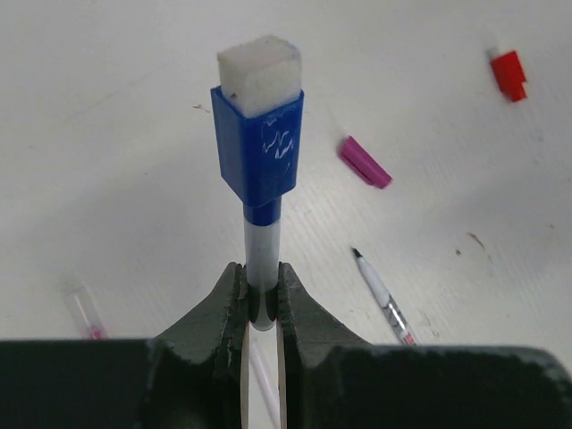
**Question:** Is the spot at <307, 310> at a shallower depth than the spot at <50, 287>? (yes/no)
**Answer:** yes

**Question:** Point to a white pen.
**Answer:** <375, 284>

